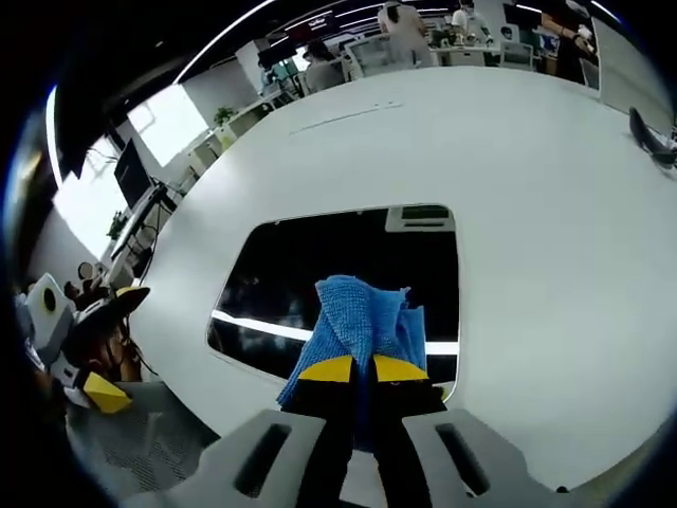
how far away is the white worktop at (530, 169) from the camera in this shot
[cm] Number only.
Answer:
17.6
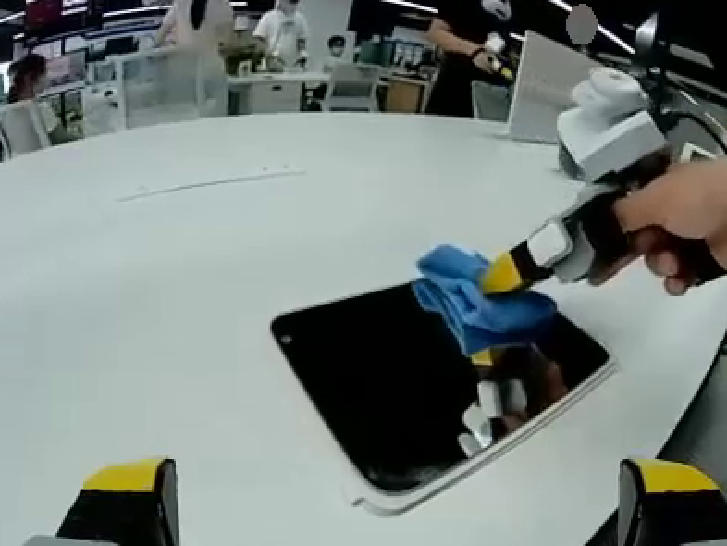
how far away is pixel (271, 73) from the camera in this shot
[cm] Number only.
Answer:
291.2
